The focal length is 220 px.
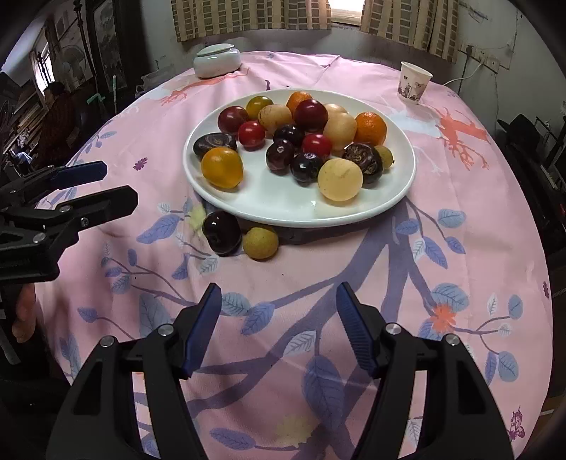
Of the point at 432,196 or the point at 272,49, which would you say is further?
the point at 272,49

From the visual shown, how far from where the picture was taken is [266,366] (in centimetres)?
12.4

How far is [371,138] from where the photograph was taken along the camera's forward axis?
205 mm

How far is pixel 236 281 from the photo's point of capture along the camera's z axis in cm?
16.0

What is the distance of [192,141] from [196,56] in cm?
46.3

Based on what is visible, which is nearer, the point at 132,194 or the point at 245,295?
the point at 132,194

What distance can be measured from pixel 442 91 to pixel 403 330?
27.27 inches

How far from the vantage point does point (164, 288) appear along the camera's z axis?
155 mm

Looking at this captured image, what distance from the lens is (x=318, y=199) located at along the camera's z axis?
0.633ft

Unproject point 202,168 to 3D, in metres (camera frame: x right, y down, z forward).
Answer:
(-0.072, -0.058, 0.187)

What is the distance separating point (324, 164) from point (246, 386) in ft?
0.596

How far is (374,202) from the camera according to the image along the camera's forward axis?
0.175 metres

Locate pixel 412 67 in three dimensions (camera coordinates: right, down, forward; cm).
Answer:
(28.1, -34.7, 29.6)

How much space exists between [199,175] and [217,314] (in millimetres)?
134

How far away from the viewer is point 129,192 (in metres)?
0.106

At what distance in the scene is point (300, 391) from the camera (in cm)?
11.3

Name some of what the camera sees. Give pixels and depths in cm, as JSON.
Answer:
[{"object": "desk", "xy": [460, 255], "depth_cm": 15.6}]

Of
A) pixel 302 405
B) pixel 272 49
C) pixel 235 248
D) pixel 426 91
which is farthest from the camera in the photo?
pixel 272 49
